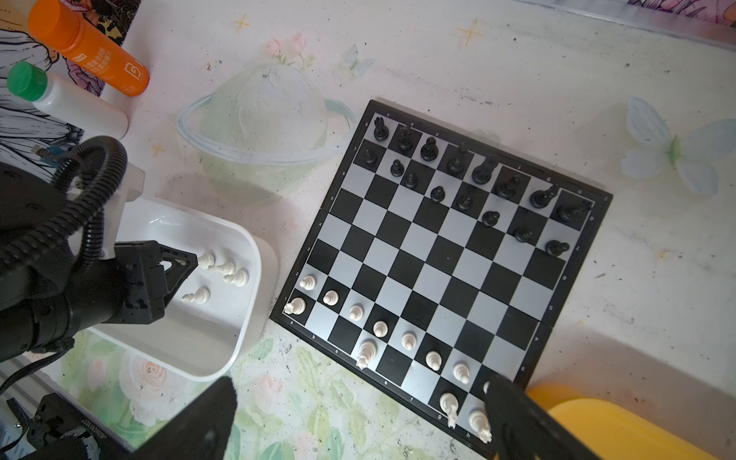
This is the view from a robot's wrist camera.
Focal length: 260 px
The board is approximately 28.1 centimetres in width.
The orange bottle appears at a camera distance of 30.9 centimetres.
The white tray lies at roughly 34.7 centimetres from the camera.
